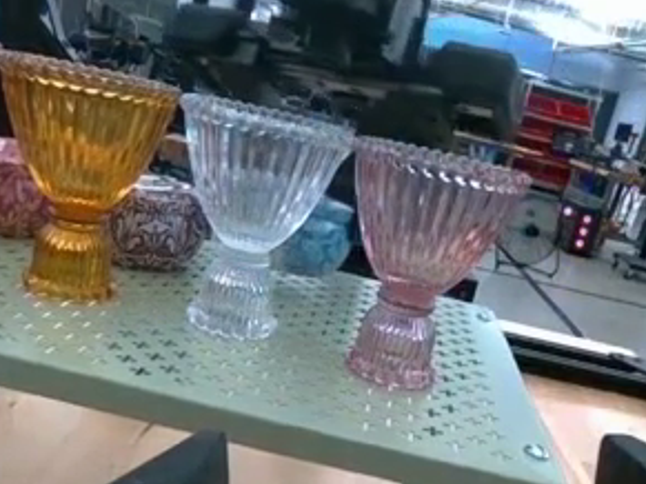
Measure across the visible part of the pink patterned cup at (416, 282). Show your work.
True size ≈ 9.1 cm
Edges: (393, 388), (445, 154)
Apparent size = √((445 - 393)² + (388 - 154)²) = 240 px
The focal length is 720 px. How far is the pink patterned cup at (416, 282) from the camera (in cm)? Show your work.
Depth = focal length · true size / apparent size = 720 · 9.1 / 240 = 27.3 cm
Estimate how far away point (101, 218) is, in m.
0.292
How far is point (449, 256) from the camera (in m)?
0.264
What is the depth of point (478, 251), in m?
0.268
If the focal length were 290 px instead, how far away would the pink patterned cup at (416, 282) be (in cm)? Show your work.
Depth = focal length · true size / apparent size = 290 · 9.1 / 240 = 11.0 cm
